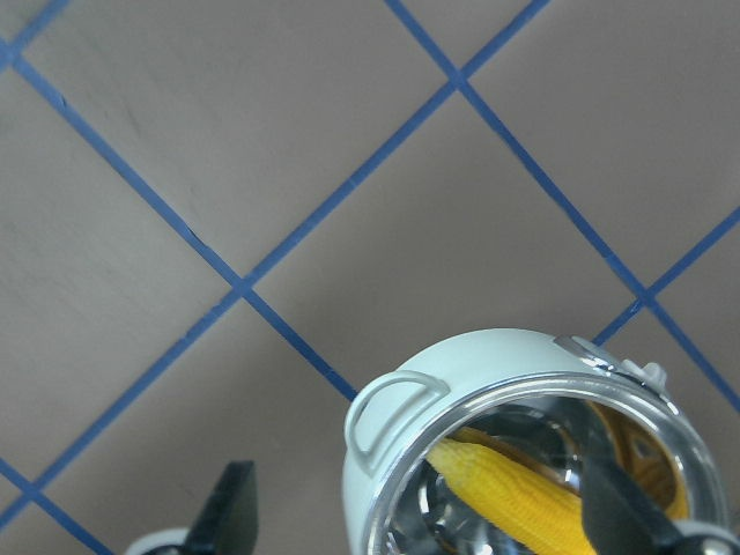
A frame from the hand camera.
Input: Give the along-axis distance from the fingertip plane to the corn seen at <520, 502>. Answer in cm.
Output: approx. 19.2 centimetres
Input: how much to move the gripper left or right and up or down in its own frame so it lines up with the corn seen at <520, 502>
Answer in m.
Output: 0.088 metres right / 0.115 metres down
